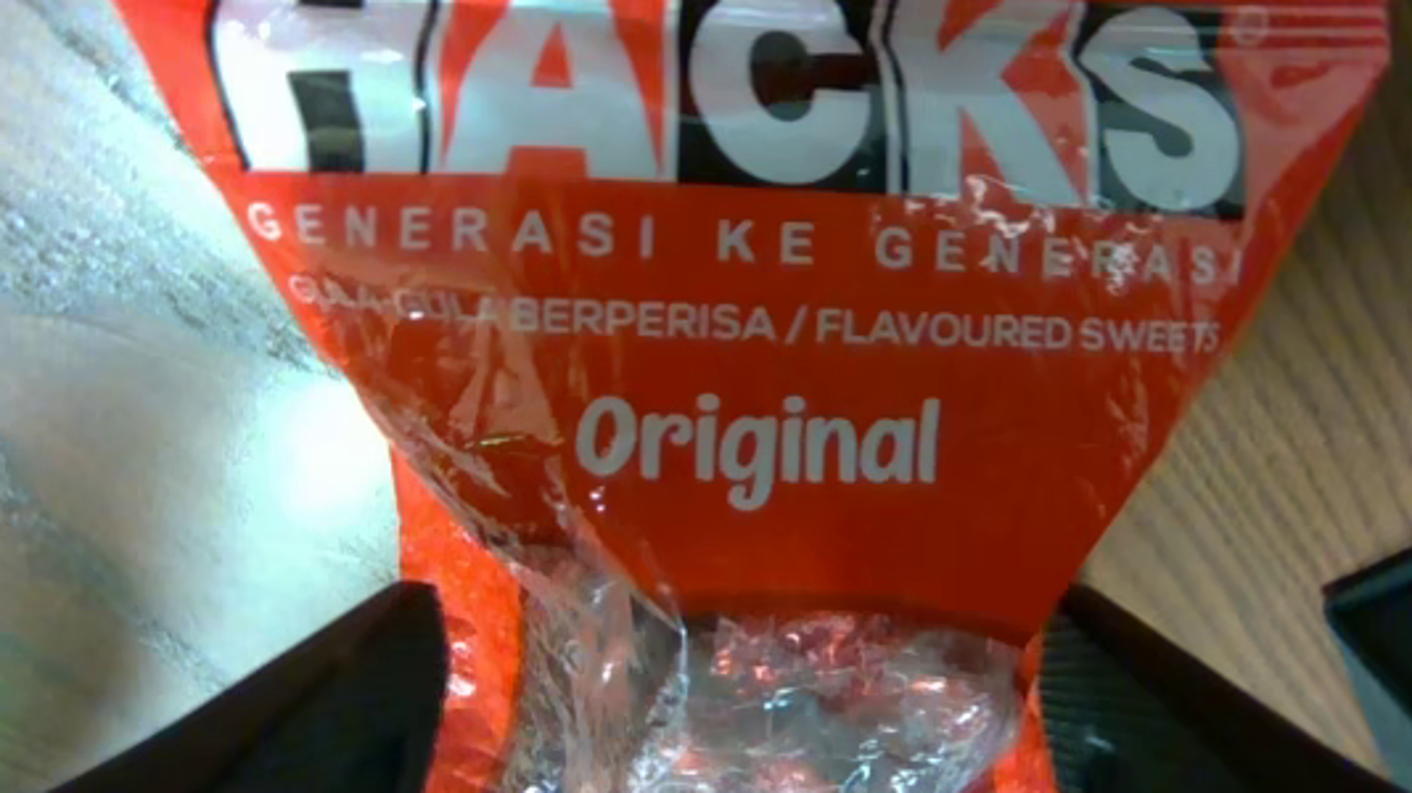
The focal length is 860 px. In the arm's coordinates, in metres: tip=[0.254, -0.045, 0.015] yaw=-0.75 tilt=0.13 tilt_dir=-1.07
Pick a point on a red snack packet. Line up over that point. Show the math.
Red snack packet: at (768, 165)
Spot straight below the gripper: (727, 629)
Gap right in the picture ≈ 0.002 m
Gap up in the picture ≈ 0.055 m
Picture right, in the arm's axes = (cos(yaw), sin(yaw)) = (cos(-0.75), sin(-0.75)) = (0.732, -0.682)
Picture up, in the arm's axes = (-sin(yaw), cos(yaw)) = (0.682, 0.732)
Move = gap right × picture right + gap up × picture up = 0.002 × (0.732, -0.682) + 0.055 × (0.682, 0.732) = (0.039, 0.039) m
Target = tip + move = (0.254, -0.045) + (0.039, 0.039) = (0.293, -0.006) m
Length of the move = √(0.039² + 0.039²) = 0.055 m
Already lined up (within 0.02 m)? 0.055 ≥ 0.02, so no
